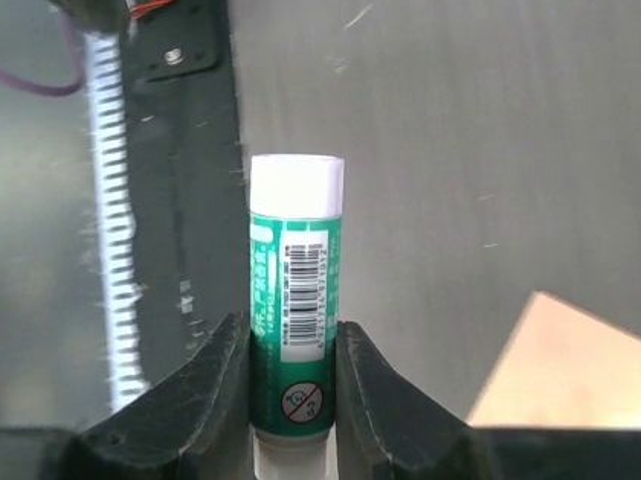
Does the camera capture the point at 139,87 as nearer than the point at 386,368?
No

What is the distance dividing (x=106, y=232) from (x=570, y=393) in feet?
1.214

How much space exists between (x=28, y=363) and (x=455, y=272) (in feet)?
1.163

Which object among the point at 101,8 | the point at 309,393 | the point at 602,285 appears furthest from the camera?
the point at 602,285

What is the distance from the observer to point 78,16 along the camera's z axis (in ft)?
0.569

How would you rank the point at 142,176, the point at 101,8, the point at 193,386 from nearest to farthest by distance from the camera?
the point at 193,386 → the point at 101,8 → the point at 142,176

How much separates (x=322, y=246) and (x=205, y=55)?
399mm

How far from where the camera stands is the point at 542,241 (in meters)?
0.417

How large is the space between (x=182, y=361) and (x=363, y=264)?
0.161m

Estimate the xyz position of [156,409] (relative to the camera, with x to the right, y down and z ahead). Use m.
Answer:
(-0.024, 0.025, 0.087)

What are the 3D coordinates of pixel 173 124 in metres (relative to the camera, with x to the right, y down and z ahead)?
(-0.119, -0.093, 0.482)

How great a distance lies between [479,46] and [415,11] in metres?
0.055

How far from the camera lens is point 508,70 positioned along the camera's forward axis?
43.4 centimetres

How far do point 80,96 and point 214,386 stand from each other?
470 millimetres

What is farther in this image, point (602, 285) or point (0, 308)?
point (0, 308)

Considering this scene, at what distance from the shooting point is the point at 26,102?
1.689ft

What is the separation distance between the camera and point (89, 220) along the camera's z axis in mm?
489

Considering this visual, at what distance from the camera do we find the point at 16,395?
19.14 inches

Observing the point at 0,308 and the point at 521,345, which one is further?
the point at 0,308

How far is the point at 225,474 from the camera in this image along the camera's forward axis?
9.2 cm

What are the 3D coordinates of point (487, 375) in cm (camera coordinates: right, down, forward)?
(11.6, 9.4, 41.5)

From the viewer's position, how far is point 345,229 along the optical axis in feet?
1.465

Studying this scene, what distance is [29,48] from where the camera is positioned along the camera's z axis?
0.520 meters
